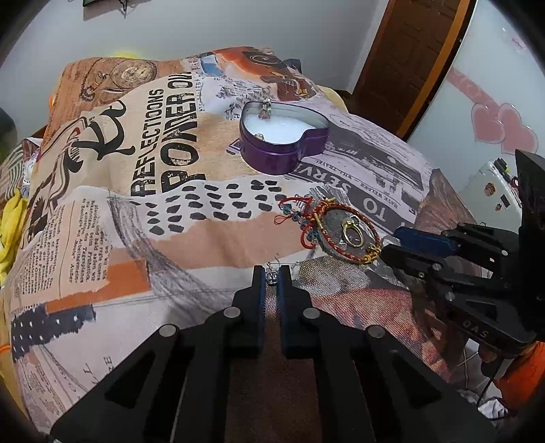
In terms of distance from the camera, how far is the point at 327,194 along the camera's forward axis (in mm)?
180

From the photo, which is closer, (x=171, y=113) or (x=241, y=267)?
(x=241, y=267)

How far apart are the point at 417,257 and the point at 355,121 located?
0.828 ft

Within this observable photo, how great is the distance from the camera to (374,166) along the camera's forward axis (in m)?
0.219

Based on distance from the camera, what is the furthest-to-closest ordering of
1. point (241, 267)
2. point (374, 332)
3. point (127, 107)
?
point (127, 107), point (241, 267), point (374, 332)

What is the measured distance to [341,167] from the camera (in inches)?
8.14

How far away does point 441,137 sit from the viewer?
793 millimetres

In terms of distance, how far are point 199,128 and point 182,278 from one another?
6.78 inches

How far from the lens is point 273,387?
0.079 meters

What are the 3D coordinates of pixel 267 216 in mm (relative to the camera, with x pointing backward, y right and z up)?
(-161, -4, 2)

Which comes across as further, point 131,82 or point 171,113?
point 131,82

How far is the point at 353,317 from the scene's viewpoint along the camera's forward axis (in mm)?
115

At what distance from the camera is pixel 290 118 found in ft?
0.739

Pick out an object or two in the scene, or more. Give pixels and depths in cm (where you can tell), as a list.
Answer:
- bedspread (136,222): 12.5 cm
- purple heart-shaped tin (283,143): 18.5 cm
- small silver charm (271,278)
- wooden door (408,51)

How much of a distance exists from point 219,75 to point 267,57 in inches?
9.00

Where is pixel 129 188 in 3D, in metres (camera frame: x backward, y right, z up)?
(-0.147, -0.122, 0.027)

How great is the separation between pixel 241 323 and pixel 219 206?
0.335 ft

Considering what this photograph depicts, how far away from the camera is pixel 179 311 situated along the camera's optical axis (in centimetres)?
8.6
